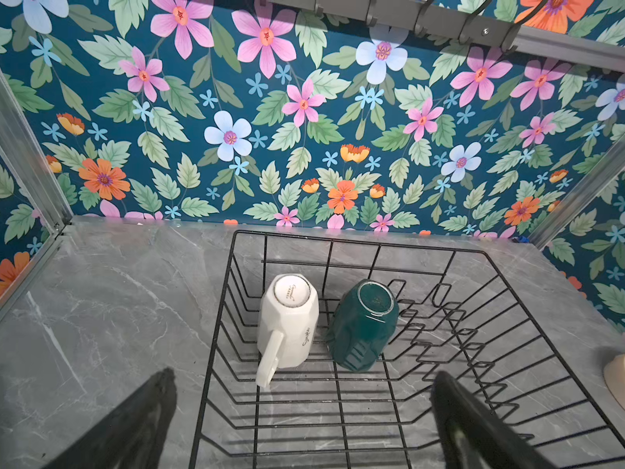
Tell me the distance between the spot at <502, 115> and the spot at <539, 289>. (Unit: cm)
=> 37.3
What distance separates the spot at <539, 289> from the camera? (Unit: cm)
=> 61.2
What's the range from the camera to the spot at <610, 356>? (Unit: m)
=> 0.514
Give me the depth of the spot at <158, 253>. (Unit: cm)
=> 49.1
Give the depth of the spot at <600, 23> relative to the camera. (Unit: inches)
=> 17.9
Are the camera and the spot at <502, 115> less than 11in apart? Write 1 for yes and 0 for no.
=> 0
